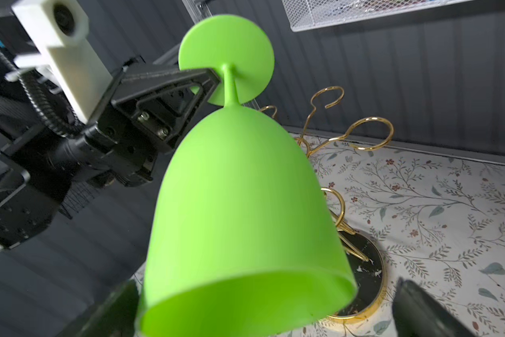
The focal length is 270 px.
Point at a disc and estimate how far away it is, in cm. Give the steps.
Pixel: (226, 39)
Edges: (189, 30), (271, 76)
Span in pixels = sqrt((271 - 189)**2 + (76 - 30)**2) = 94 px
Actual span ~ 6.9 cm
Depth = focal length * actual span / span in pixels = 270 * 6.9 / 94 = 19.8 cm
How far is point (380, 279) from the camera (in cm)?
45.4
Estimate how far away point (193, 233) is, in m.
0.080
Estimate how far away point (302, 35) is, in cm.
67.7
